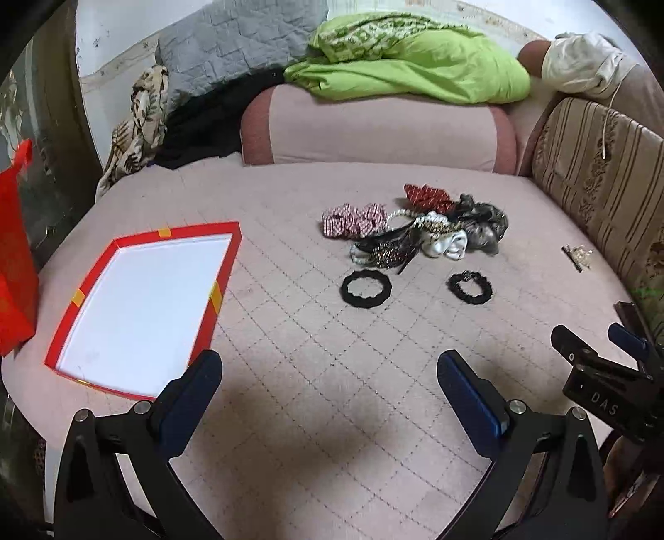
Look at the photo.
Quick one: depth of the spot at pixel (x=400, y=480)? 14.6 cm from the camera.
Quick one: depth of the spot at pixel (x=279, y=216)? 40.3 cm from the camera.
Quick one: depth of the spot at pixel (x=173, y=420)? 6.1 cm from the camera.
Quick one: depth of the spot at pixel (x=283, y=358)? 22.6 cm from the camera.
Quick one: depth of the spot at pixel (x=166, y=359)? 21.4 cm from the camera.
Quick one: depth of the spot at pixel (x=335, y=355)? 23.0 cm from the camera.
